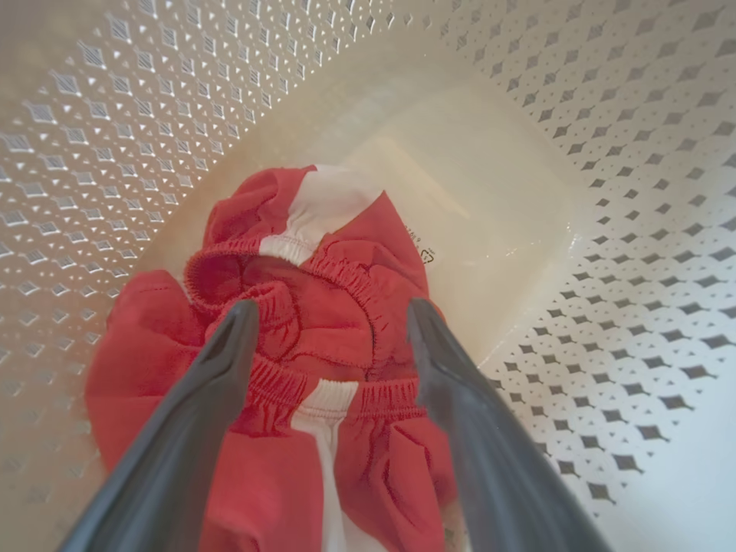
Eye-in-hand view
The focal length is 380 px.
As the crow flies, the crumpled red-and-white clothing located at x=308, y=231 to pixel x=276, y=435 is 8 cm.
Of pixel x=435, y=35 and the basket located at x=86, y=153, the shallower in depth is the basket located at x=86, y=153.
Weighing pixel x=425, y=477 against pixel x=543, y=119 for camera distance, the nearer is pixel x=425, y=477.
